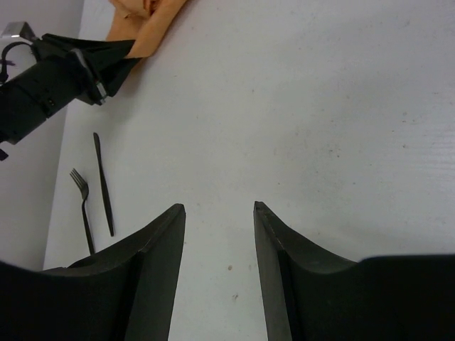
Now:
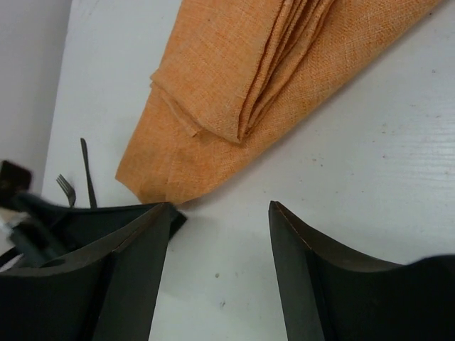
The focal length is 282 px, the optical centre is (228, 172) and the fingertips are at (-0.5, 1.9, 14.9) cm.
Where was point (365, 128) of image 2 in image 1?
[383, 117]
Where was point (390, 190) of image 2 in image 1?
[410, 180]
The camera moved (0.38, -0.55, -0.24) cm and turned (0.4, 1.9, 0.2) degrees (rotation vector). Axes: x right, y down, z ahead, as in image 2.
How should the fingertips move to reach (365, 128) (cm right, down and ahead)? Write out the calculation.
Match in image 1: (383, 117)
Lens distortion: small
Without the rotation = (383, 117) rotated by (-0.4, -1.9, -0.2) degrees = (371, 119)
Parallax in y = 119 - 128 = -9 px, too small to triangulate
Depth by eye ~ 19.8 cm
Right of the camera = (x - centre x) * depth / focal length = (365 - 228) * 19.8 / 282 = 9.6 cm
Down from the camera = (y - centre y) * depth / focal length = (128 - 172) * 19.8 / 282 = -3.1 cm
From the fingertips = (right, down, depth) - fingertips = (9.6, -3.1, 19.8) - (-0.5, 1.9, 14.9) = (10.1, -5.0, 4.9) cm
Would closing now pinch that exact spot? no
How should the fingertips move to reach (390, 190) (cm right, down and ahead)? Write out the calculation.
Match in image 1: (410, 180)
Lens distortion: small
Without the rotation = (410, 180) rotated by (-0.4, -1.9, -0.2) degrees = (397, 181)
Parallax in y = 181 - 190 = -9 px, too small to triangulate
Depth by eye ~ 18.4 cm
Right of the camera = (x - centre x) * depth / focal length = (390 - 228) * 18.4 / 282 = 10.6 cm
Down from the camera = (y - centre y) * depth / focal length = (190 - 172) * 18.4 / 282 = 1.2 cm
From the fingertips = (right, down, depth) - fingertips = (10.6, 1.2, 18.4) - (-0.5, 1.9, 14.9) = (11.1, -0.7, 3.5) cm
Would closing now pinch that exact spot? no
